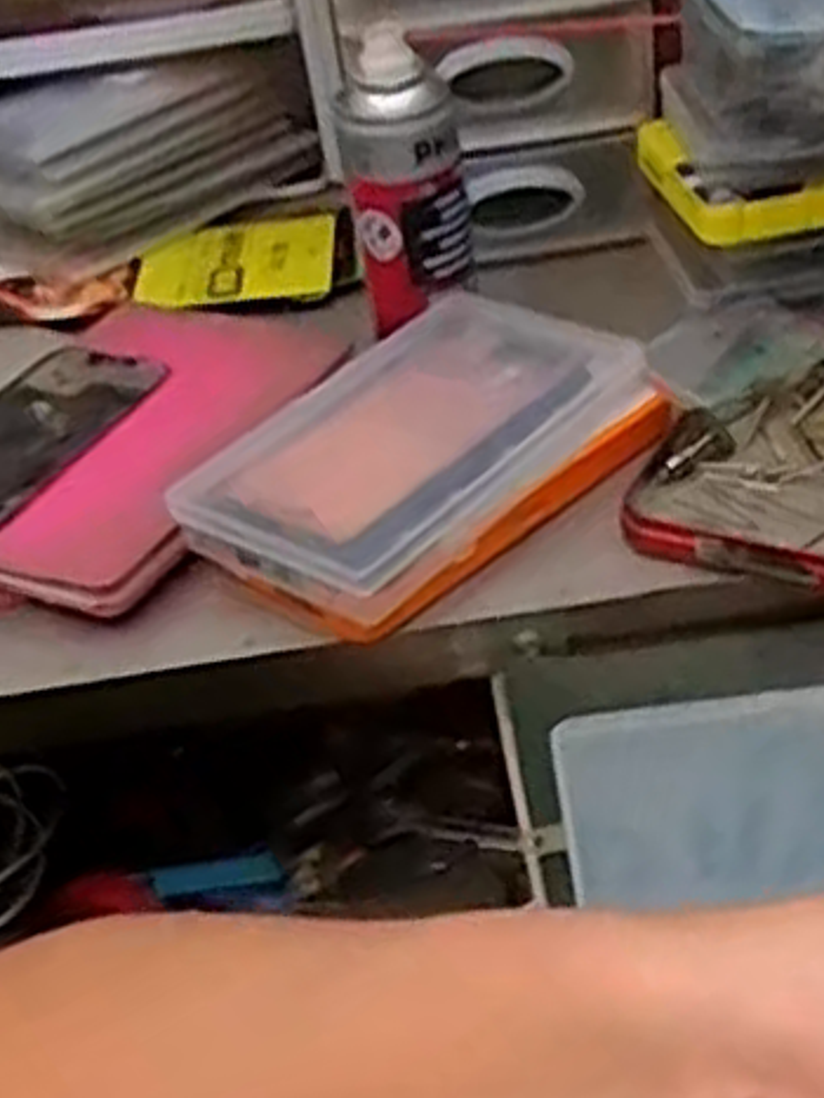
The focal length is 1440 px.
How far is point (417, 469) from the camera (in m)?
0.589
